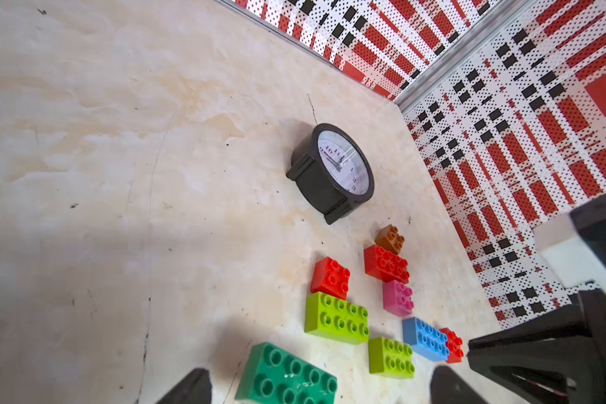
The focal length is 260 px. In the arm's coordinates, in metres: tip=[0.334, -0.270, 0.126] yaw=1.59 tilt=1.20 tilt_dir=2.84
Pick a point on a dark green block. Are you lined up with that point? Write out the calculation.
Dark green block: at (288, 388)
Where the gripper would land, going straight down: (205, 402)
Gap right in the image ≈ 0.034 m
Gap up in the image ≈ 0.006 m
Image right, in the arm's axes = (cos(yaw), sin(yaw)) = (cos(1.59), sin(1.59)) = (-0.019, 1.000)
Image up, in the arm's axes = (-sin(yaw), cos(yaw)) = (-1.000, -0.019)
Move = gap right · image right + gap up · image up = 0.034 · (-0.019, 1.000) + 0.006 · (-1.000, -0.019) = (-0.007, 0.034) m
Goal = tip + move = (0.334, -0.270) + (-0.007, 0.034) = (0.327, -0.236) m
Distance to move = √((-0.007)² + 0.034²) = 0.035 m
Lined up (within 0.02 m)? 0.035 ≥ 0.02, so no
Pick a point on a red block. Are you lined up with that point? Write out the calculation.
Red block: at (329, 282)
Where the gripper would land, going straight down: (205, 402)
Gap right in the image ≈ 0.085 m
Gap up in the image ≈ 0.093 m
Image right, in the arm's axes = (cos(yaw), sin(yaw)) = (cos(1.59), sin(1.59)) = (-0.019, 1.000)
Image up, in the arm's axes = (-sin(yaw), cos(yaw)) = (-1.000, -0.019)
Move = gap right · image right + gap up · image up = 0.085 · (-0.019, 1.000) + 0.093 · (-1.000, -0.019) = (-0.095, 0.083) m
Goal = tip + move = (0.334, -0.270) + (-0.095, 0.083) = (0.239, -0.187) m
Distance to move = √((-0.095)² + 0.083²) = 0.126 m
Lined up (within 0.02 m)? 0.126 ≥ 0.02, so no
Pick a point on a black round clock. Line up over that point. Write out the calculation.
Black round clock: at (324, 184)
Where the gripper would land, going straight down: (205, 402)
Gap right in the image ≈ 0.070 m
Gap up in the image ≈ 0.193 m
Image right, in the arm's axes = (cos(yaw), sin(yaw)) = (cos(1.59), sin(1.59)) = (-0.019, 1.000)
Image up, in the arm's axes = (-sin(yaw), cos(yaw)) = (-1.000, -0.019)
Move = gap right · image right + gap up · image up = 0.070 · (-0.019, 1.000) + 0.193 · (-1.000, -0.019) = (-0.194, 0.066) m
Goal = tip + move = (0.334, -0.270) + (-0.194, 0.066) = (0.140, -0.204) m
Distance to move = √((-0.194)² + 0.066²) = 0.205 m
Lined up before the move (within 0.02 m)? 0.205 ≥ 0.02, so no
